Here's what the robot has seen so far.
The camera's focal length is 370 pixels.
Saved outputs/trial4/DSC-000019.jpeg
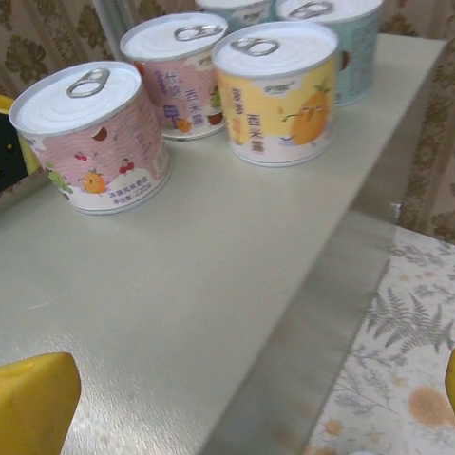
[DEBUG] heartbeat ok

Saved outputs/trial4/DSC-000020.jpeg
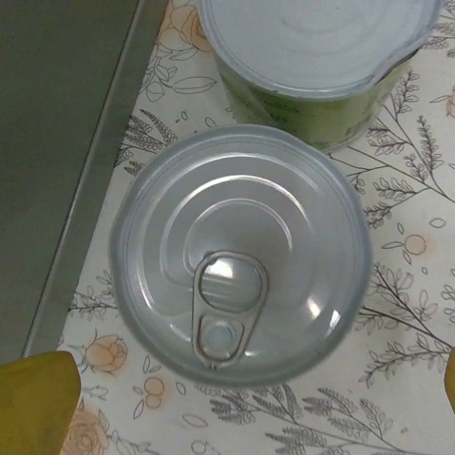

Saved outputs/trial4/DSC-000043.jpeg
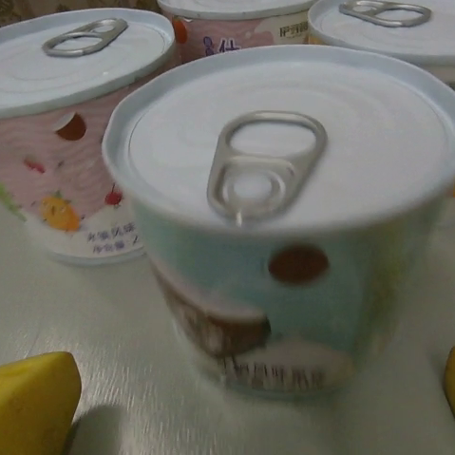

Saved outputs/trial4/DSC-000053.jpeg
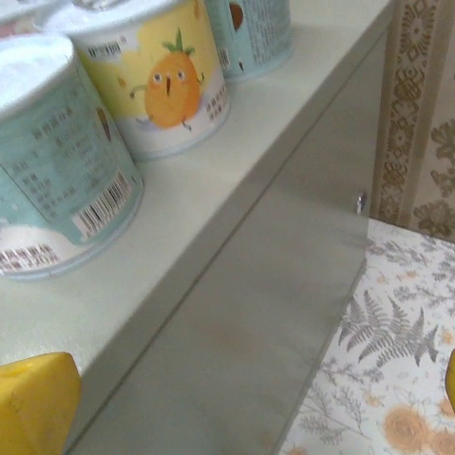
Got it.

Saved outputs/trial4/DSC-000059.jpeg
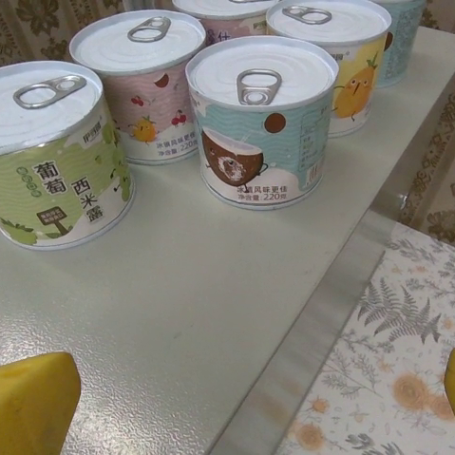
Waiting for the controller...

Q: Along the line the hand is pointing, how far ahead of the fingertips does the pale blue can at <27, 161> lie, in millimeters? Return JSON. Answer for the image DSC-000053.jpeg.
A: {"estimate_mm": 43}
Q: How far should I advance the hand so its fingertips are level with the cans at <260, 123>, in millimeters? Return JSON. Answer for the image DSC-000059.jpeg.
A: {"estimate_mm": 99}
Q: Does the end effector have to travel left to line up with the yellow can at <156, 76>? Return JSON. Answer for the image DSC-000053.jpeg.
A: {"estimate": true}
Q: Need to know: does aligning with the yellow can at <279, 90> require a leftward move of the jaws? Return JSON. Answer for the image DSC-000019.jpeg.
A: {"estimate": false}
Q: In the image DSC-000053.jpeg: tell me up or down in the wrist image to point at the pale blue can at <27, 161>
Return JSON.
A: {"estimate": "up"}
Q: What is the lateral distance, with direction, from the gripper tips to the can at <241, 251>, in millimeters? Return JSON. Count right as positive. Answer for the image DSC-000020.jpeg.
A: {"right_mm": -6}
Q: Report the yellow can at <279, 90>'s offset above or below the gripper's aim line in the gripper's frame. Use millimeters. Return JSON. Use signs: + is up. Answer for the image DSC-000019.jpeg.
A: {"up_mm": 54}
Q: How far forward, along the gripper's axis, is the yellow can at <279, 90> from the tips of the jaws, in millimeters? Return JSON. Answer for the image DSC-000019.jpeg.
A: {"estimate_mm": 146}
